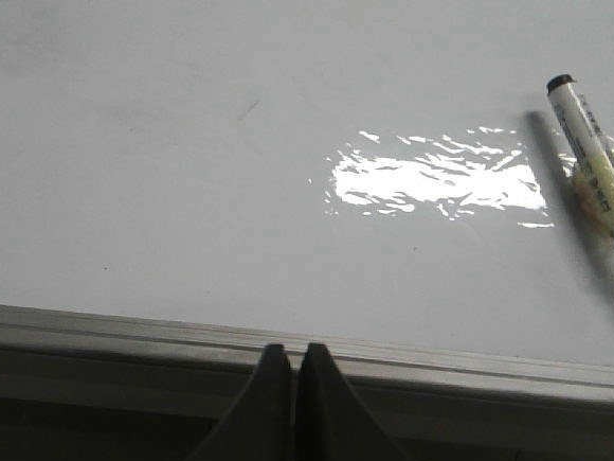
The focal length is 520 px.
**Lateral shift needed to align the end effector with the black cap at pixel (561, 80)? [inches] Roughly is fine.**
right 6 in

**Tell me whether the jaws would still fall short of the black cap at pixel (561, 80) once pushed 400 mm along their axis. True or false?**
false

